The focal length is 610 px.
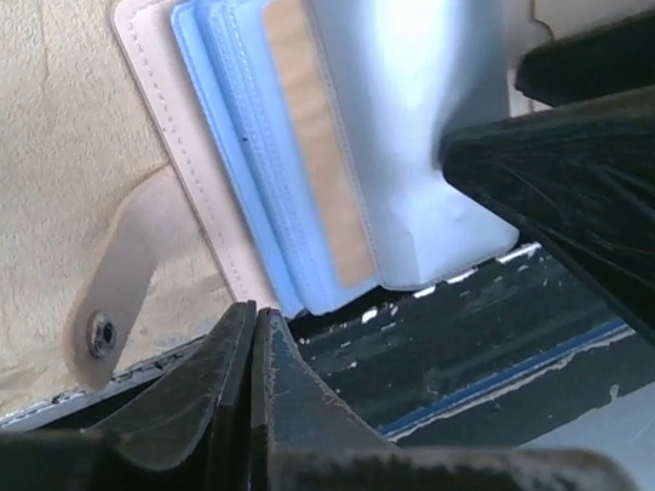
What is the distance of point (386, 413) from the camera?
236 mm

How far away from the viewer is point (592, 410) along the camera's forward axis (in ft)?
0.939

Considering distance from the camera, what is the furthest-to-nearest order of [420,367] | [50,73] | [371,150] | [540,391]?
[540,391] > [420,367] > [371,150] > [50,73]

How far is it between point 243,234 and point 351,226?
3.0 cm

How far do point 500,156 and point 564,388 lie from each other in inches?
6.43

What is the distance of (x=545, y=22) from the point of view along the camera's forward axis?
16.9cm

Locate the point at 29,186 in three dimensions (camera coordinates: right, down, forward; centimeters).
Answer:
(-7.1, -1.4, 14.0)

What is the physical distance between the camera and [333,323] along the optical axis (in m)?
0.201

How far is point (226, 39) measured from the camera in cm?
12.7

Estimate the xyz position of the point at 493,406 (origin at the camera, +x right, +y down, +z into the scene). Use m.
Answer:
(0.066, 0.064, 0.254)

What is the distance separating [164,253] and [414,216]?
0.225 ft

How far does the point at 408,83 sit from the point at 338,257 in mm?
55

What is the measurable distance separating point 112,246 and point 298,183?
0.049 m

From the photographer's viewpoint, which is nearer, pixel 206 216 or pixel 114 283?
pixel 114 283

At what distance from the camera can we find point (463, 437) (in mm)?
257

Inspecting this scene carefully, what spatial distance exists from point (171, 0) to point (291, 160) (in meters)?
0.046

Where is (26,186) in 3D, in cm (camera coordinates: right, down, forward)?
(-7.1, -1.4, 14.0)

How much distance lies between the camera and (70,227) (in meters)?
0.150

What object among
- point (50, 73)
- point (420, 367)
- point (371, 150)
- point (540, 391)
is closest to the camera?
point (50, 73)

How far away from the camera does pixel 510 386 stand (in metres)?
0.251

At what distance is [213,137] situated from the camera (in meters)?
0.147

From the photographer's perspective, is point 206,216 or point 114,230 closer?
point 114,230

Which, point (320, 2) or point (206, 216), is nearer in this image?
point (320, 2)
